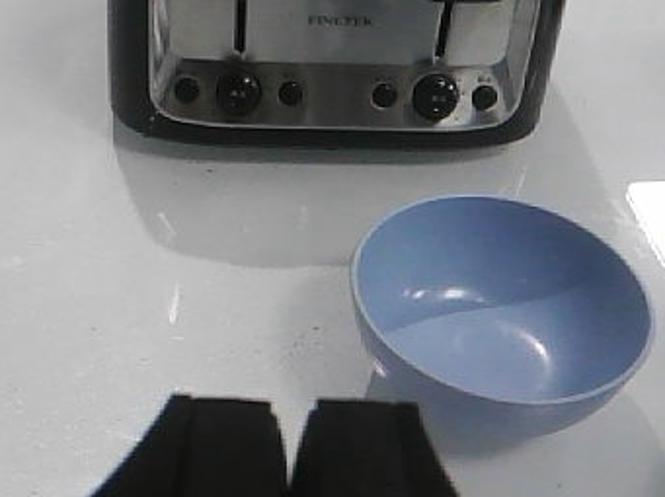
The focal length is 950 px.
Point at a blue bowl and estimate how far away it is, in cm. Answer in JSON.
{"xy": [498, 308], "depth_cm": 48.8}
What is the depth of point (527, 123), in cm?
59.4
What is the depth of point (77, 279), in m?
0.499
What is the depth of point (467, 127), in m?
0.579
